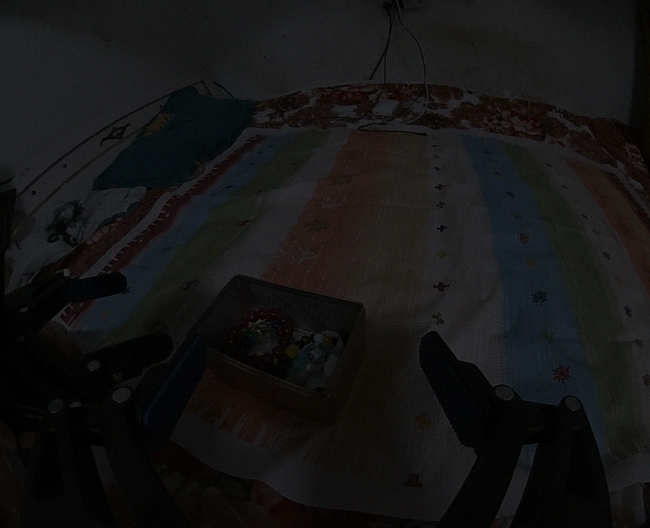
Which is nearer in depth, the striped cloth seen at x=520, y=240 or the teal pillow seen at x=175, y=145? the striped cloth
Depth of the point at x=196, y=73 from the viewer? 99.9 cm
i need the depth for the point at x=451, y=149 58.9 cm
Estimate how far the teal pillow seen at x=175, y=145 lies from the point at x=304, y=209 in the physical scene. 54.2 cm
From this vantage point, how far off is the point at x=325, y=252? 38.5 cm
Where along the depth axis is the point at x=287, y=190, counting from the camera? 51.0 cm
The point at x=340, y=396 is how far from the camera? 20.5 cm
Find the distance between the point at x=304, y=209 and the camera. 47.5 cm
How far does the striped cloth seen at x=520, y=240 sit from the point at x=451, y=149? 35.2 cm
